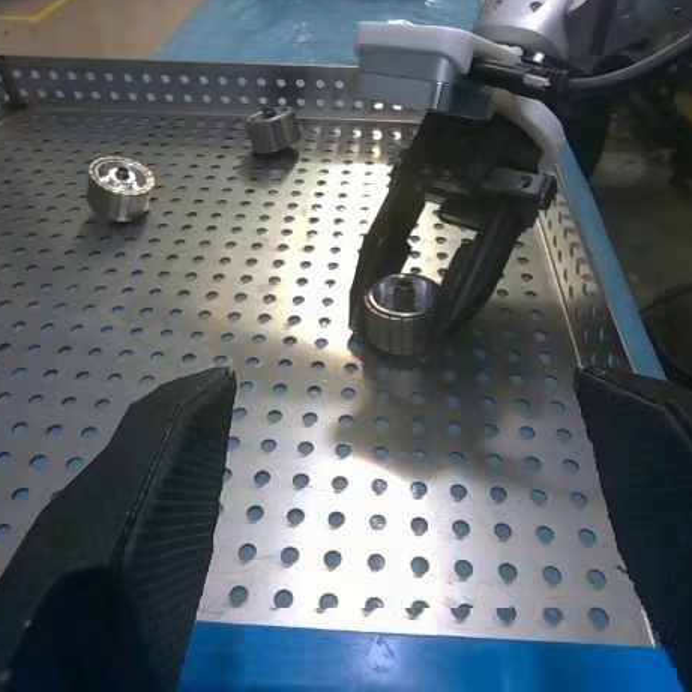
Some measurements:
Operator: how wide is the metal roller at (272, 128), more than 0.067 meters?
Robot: No
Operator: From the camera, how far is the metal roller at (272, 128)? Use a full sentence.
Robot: The metal roller at (272, 128) lies at roughly 0.386 meters from the camera.
